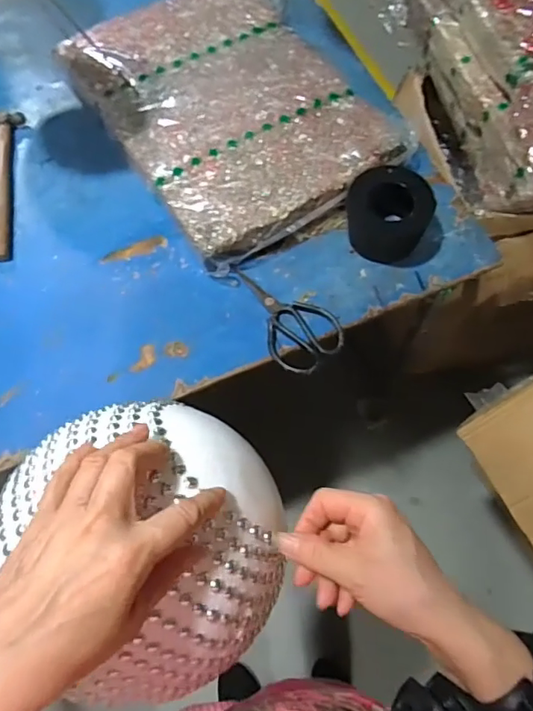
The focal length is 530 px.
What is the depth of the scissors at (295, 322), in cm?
70.3
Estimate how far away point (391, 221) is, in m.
0.69
